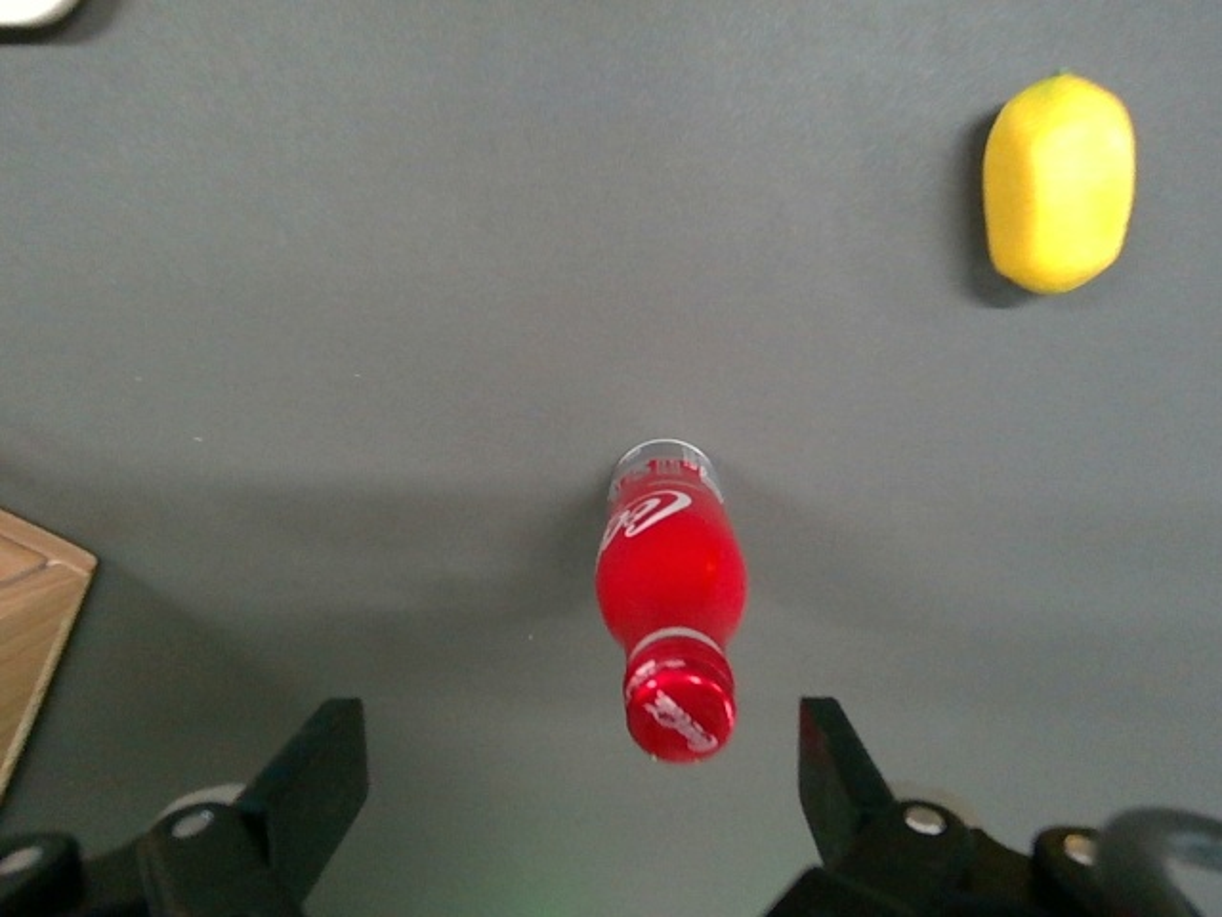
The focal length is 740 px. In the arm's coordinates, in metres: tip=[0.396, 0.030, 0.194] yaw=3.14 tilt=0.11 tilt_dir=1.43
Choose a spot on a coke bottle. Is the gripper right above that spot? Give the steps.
Coke bottle: at (663, 574)
Where the gripper would land: (594, 568)
Offset right in the picture ≈ 0.021 m
Offset up in the picture ≈ 0.005 m
Picture right, in the arm's axes = (cos(yaw), sin(yaw)) = (cos(3.14), sin(3.14)) = (-1.000, 0.002)
Picture up, in the arm's axes = (-sin(yaw), cos(yaw)) = (-0.002, -1.000)
Move = offset right * picture right + offset up * picture up = 0.021 * (-1.000, 0.002) + 0.005 * (-0.002, -1.000) = (-0.021, -0.005) m
New position = tip + move = (0.396, 0.030) + (-0.021, -0.005) = (0.375, 0.025) m
Length of the move = sqrt((-0.021)^2 + (-0.005)^2) = 0.022 m
Lined up (within 0.02 m)? 0.022 >= 0.02, so no
